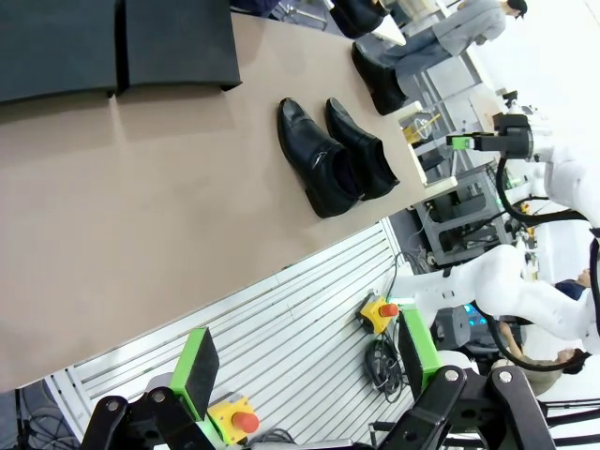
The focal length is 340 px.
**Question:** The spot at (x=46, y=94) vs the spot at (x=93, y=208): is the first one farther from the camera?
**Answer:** no

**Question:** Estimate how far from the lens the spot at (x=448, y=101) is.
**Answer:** about 139.1 inches

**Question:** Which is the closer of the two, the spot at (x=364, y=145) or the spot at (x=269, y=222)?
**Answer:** the spot at (x=269, y=222)

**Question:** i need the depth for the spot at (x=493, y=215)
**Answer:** about 92.8 inches

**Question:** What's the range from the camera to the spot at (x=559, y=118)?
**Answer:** about 106.0 inches

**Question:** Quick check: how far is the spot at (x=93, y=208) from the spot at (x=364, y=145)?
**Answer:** about 22.9 inches

